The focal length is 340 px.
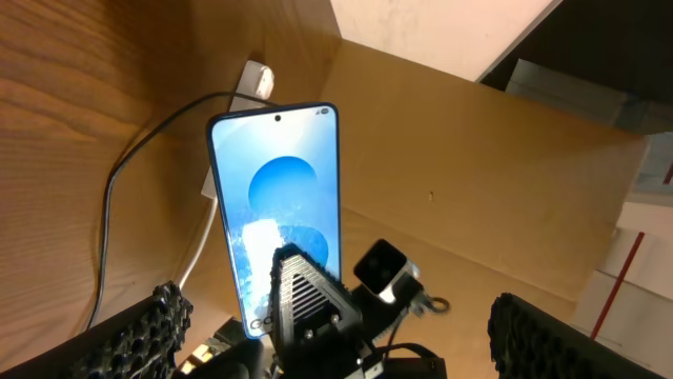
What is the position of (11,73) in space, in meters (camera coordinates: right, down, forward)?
(-0.201, -0.072, 0.208)

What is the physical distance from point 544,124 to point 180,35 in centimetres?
78.6

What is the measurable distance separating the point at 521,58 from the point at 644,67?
9.06 inches

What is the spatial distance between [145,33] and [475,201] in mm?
745

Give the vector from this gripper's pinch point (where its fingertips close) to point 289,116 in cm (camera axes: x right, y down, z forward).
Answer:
(-2.6, -7.4, 9.2)

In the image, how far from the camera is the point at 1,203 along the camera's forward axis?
233 millimetres

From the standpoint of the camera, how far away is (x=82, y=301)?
344mm

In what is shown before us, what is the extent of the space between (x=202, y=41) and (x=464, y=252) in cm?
71.7

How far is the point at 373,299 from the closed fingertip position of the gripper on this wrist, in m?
0.193

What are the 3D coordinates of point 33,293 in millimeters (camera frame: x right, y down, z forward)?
(-258, 87, 285)

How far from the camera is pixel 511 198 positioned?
0.808m

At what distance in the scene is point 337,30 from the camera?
0.830 metres

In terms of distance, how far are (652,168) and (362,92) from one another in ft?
8.904

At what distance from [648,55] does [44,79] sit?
87.9 centimetres

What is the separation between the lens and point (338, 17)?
77.2cm

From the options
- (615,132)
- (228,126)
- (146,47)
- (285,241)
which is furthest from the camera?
(615,132)

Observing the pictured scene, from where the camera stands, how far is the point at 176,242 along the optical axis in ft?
1.577

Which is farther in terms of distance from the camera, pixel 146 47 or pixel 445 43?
pixel 445 43

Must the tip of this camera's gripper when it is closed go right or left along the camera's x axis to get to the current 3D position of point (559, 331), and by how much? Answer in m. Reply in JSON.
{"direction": "right", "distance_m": 0.047}

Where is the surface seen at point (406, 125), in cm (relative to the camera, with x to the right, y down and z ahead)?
(16.7, -16.0, 85.3)

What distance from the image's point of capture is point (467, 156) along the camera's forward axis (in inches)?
32.50

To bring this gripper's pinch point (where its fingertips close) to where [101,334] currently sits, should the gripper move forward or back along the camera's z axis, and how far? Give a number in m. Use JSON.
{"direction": "back", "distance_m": 0.028}

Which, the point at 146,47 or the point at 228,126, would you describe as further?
the point at 146,47

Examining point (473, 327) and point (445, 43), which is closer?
point (445, 43)

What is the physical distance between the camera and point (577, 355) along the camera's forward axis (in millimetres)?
64

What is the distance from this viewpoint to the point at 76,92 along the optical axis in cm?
25.1

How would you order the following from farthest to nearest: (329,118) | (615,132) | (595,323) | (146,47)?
(595,323) > (615,132) > (146,47) > (329,118)
